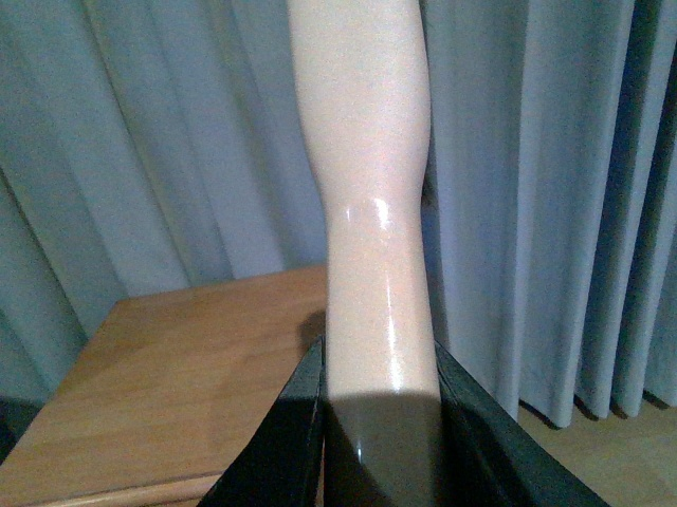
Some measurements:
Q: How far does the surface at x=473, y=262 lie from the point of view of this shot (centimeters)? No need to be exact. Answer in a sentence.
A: The camera is separated from the surface at x=473, y=262 by 80 centimeters.
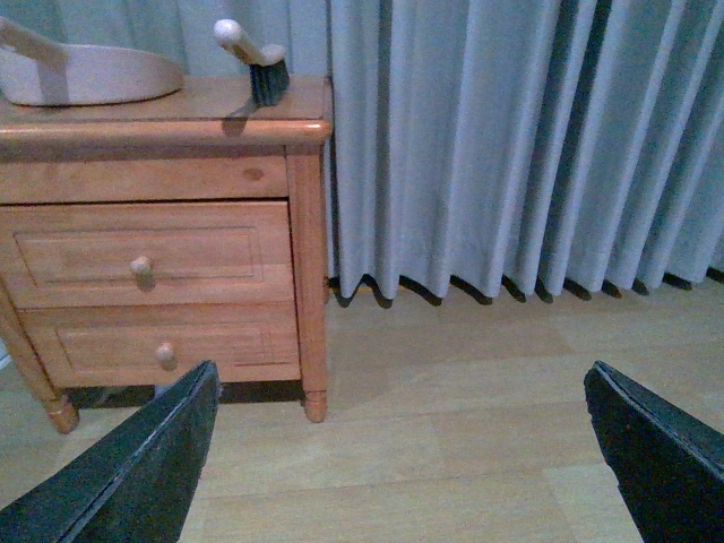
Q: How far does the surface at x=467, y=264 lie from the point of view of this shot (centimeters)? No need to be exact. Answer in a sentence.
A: The camera is separated from the surface at x=467, y=264 by 101 centimeters.
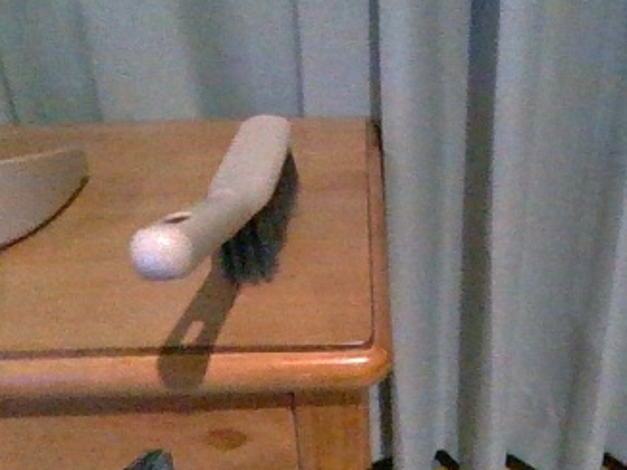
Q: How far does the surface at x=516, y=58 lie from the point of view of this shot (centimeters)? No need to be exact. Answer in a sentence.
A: The camera is separated from the surface at x=516, y=58 by 70 centimeters.
